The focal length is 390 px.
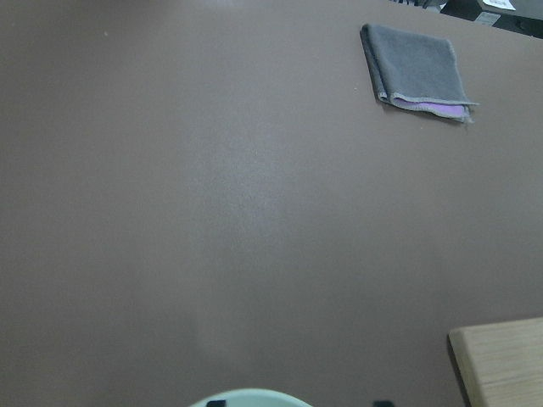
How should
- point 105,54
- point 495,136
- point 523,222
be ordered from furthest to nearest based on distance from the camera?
point 495,136 > point 523,222 > point 105,54

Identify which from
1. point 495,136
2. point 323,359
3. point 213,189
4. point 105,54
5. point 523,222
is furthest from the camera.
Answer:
point 495,136

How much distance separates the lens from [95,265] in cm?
25.9

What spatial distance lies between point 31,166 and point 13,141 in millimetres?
25

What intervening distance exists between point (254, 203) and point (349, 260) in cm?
9.0

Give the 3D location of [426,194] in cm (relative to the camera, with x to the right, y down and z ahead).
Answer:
(14.9, -1.1, 38.2)

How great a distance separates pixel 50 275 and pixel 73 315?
3.0 cm

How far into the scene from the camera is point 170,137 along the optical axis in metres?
0.322

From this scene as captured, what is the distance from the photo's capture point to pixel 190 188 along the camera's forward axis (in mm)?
306

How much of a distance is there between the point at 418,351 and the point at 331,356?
7.4 centimetres

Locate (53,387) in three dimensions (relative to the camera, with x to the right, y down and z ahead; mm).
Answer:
(-123, 102, 221)

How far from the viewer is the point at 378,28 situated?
0.468 m

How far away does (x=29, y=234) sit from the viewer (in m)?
0.255

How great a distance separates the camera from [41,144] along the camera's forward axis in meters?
0.286

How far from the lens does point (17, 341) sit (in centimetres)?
22.6

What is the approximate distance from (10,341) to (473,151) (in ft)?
1.470

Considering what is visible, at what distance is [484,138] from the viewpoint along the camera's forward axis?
450 mm

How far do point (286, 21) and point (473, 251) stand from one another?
0.309 m

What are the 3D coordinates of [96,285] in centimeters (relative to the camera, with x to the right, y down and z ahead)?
(-11.3, 5.1, 25.3)

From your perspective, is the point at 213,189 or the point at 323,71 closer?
the point at 213,189

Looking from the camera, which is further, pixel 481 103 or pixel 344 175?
pixel 481 103

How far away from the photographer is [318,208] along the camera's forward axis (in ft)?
1.100

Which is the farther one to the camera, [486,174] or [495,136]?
[495,136]
